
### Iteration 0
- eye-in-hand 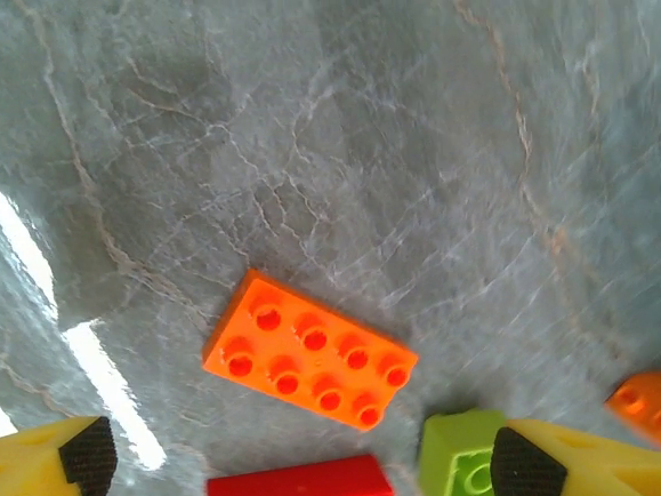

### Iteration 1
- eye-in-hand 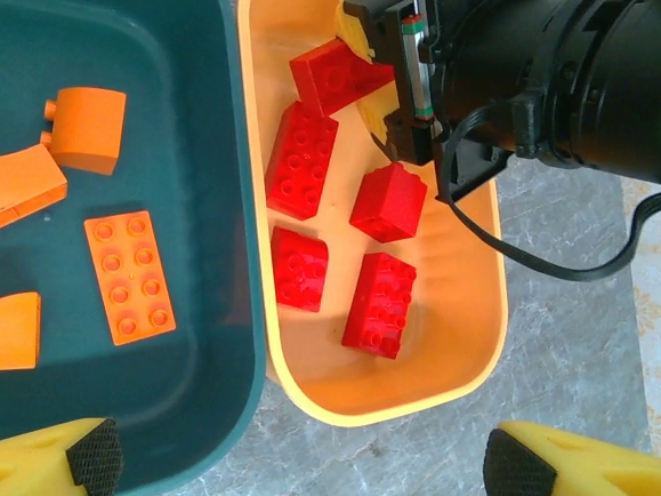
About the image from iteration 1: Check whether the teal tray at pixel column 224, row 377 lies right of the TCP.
no

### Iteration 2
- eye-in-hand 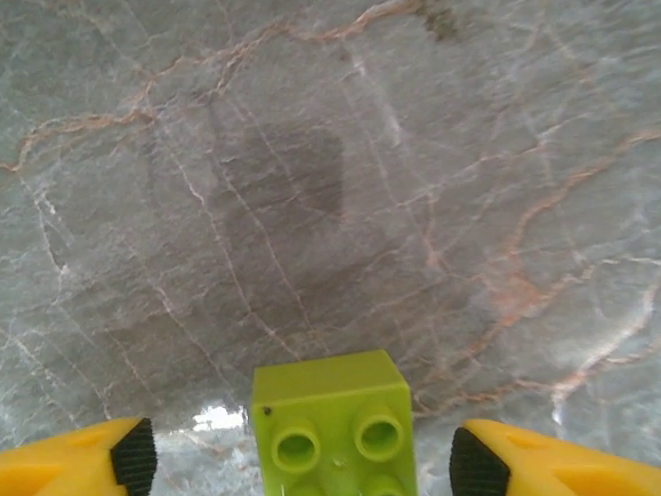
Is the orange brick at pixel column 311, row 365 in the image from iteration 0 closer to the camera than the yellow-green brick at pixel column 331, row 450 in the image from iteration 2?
no
